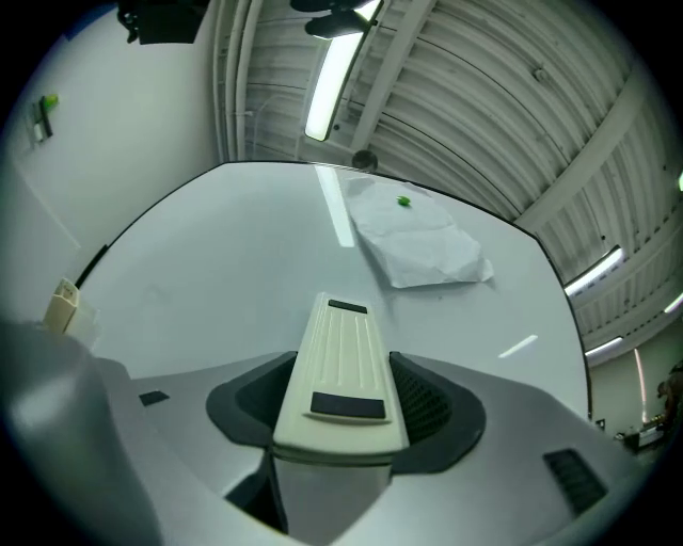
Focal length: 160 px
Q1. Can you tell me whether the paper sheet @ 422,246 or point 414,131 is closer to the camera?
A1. The paper sheet @ 422,246.

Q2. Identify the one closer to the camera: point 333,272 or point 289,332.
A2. Point 289,332.

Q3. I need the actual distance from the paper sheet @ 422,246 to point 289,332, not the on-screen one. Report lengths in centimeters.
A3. About 19.7cm.

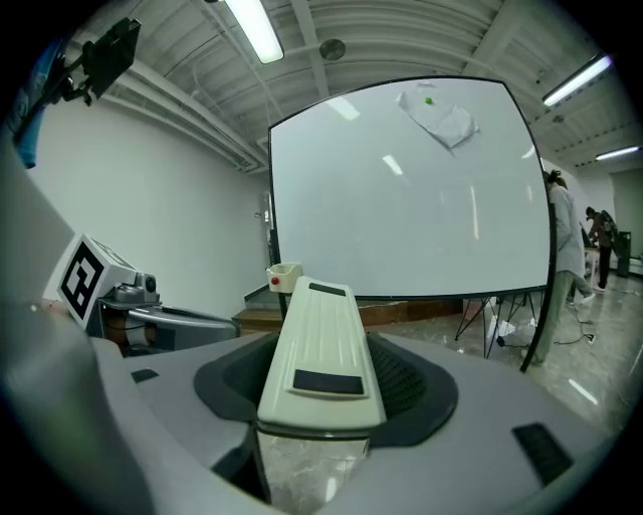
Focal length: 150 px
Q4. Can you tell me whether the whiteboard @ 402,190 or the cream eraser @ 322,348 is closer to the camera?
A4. The cream eraser.

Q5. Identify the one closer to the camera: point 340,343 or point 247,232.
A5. Point 340,343.

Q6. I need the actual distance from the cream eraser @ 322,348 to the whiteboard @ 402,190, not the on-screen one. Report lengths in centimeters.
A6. About 54.4cm.

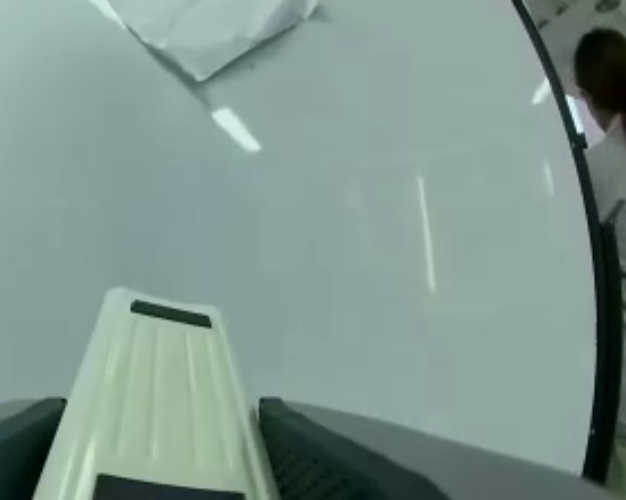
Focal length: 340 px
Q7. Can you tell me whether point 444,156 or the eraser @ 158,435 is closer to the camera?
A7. The eraser @ 158,435.

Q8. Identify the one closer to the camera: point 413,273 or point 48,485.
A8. Point 48,485.

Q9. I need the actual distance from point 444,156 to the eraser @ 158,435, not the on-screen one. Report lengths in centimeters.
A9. About 37.2cm.

